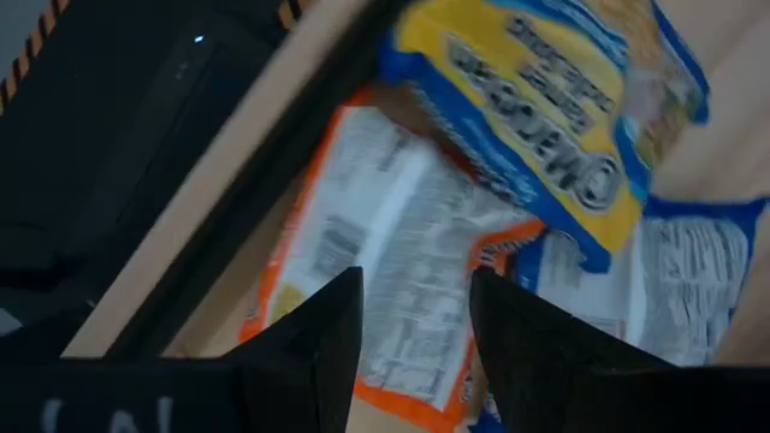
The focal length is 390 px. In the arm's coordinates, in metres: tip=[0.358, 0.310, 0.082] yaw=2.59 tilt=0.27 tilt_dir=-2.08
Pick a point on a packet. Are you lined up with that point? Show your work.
Packet: at (409, 289)
Where the gripper would land: (416, 262)
Error right in the picture ≈ -0.002 m
Error up in the picture ≈ -0.012 m
Picture right, in the arm's axes = (cos(yaw), sin(yaw)) = (cos(2.59), sin(2.59)) = (-0.852, 0.524)
Picture up, in the arm's axes = (-sin(yaw), cos(yaw)) = (-0.524, -0.852)
Move = error right × picture right + error up × picture up = -0.002 × (-0.852, 0.524) + (-0.012) × (-0.524, -0.852) = (0.008, 0.009) m
New position = tip + move = (0.358, 0.310) + (0.008, 0.009) = (0.366, 0.319) m
Distance to move = √(0.008² + 0.009²) = 0.012 m
Lined up (within 0.02 m)? 0.012 < 0.02, so yes
